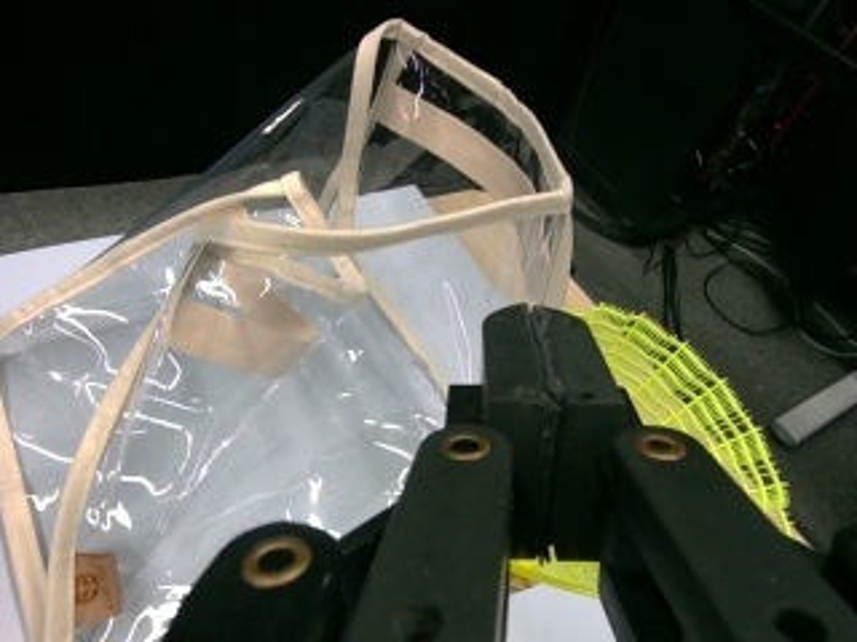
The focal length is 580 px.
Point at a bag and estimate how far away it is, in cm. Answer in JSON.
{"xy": [212, 381], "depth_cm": 35.9}
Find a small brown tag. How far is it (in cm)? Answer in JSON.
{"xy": [97, 568], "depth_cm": 25.9}
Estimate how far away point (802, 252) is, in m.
1.63
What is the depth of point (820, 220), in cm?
156.2
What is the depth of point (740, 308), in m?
1.59
